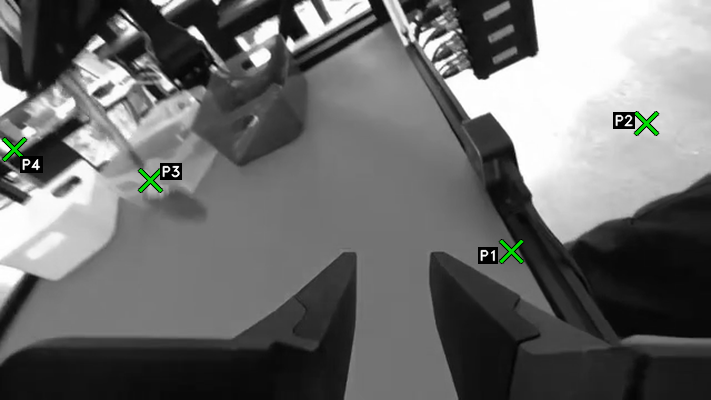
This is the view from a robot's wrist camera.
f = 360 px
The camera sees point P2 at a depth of 1.177 m.
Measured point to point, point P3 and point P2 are 1.433 m apart.
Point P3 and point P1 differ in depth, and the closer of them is point P1.
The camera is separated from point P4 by 2.047 m.
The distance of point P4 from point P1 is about 2.769 m.
